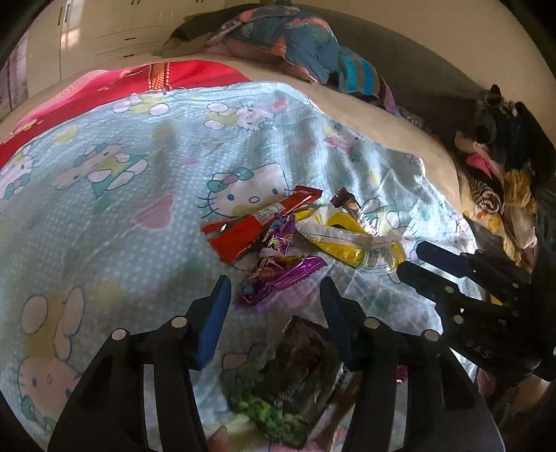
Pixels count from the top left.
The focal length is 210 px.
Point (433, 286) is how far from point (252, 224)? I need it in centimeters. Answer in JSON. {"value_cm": 14}
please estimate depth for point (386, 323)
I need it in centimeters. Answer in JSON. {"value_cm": 14}
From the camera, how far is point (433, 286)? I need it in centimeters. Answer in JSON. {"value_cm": 11}
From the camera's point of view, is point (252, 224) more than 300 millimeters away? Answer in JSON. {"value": false}
